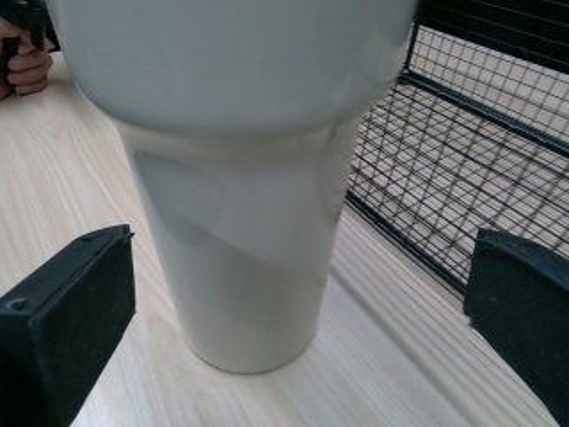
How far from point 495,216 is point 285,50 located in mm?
250

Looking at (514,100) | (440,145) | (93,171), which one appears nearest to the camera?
(93,171)

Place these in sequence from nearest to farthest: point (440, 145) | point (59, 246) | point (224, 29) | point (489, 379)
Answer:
point (224, 29)
point (489, 379)
point (59, 246)
point (440, 145)

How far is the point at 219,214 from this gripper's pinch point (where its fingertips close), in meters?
0.023

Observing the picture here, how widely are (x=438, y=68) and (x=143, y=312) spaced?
1.441 ft

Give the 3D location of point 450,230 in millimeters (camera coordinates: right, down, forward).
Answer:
(114, 12, 274)

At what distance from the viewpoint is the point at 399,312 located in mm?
223

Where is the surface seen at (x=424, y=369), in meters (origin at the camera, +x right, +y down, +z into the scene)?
(0.070, 0.079, 0.199)

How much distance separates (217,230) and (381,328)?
0.435ft

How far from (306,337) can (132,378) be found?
89 mm

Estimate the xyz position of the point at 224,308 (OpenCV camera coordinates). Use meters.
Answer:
(-0.024, 0.038, 0.153)

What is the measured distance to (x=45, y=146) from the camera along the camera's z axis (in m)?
0.328

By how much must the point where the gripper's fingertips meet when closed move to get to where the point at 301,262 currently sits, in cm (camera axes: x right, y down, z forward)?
(0.4, 1.2, 3.2)

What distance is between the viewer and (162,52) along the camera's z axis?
80 mm

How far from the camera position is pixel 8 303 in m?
0.058

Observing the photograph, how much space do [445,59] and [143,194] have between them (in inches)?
19.13

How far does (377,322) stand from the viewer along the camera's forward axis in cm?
21.7

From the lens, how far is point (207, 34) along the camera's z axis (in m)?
0.077

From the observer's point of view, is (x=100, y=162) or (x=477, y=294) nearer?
(x=477, y=294)

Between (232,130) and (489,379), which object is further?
(489,379)

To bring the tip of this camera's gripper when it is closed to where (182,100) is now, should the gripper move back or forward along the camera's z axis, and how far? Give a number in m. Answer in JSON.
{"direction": "back", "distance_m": 0.026}

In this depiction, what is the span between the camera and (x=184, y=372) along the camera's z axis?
0.623 ft

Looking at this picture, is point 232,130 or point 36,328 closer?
point 36,328

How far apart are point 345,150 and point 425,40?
1.679 feet

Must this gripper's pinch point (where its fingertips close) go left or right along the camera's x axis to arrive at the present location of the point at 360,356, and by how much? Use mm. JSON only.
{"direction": "right", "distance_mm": 37}

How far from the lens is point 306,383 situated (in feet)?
0.623

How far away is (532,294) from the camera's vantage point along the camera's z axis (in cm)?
7.5
